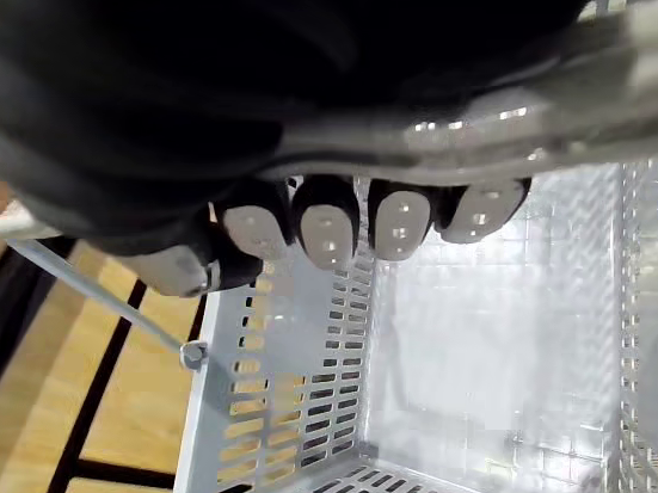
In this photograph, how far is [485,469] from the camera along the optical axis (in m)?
0.277

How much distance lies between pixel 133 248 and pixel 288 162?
0.126 ft

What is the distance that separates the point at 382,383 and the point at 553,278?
0.557 ft

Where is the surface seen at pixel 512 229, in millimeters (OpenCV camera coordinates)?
(153, -13, 305)

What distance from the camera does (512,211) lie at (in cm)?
8.6

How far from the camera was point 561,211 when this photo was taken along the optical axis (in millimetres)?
290

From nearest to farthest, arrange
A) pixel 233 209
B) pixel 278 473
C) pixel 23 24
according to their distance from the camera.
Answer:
pixel 23 24 → pixel 233 209 → pixel 278 473

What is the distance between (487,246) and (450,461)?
183 mm

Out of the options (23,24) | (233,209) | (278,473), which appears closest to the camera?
(23,24)

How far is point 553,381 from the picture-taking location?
269 mm

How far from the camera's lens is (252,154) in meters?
0.062

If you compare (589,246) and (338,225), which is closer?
(338,225)

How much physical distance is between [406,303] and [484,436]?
0.125 m

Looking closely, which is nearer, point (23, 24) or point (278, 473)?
point (23, 24)

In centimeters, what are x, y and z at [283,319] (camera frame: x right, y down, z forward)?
(-3.3, 5.4, 26.2)

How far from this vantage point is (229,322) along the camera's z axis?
0.737ft

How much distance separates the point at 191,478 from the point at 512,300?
266 millimetres

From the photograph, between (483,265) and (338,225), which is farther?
(483,265)

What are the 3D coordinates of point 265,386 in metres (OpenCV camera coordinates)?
(-0.045, 0.100, 0.251)

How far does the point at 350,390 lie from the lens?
0.326 m

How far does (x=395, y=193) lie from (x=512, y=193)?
24mm

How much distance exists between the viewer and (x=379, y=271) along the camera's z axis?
0.358 metres

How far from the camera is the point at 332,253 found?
3.90 inches
